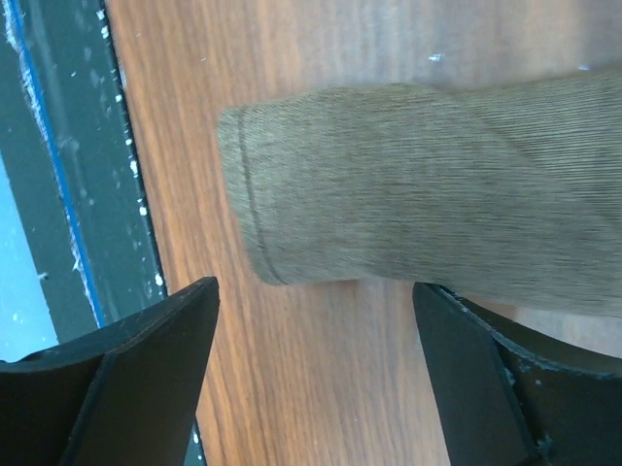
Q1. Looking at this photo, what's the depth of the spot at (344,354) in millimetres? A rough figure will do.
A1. 189

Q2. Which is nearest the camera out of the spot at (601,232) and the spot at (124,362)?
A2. spot at (124,362)

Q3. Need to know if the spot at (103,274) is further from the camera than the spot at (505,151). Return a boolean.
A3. True

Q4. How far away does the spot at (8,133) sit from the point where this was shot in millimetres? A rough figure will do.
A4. 237

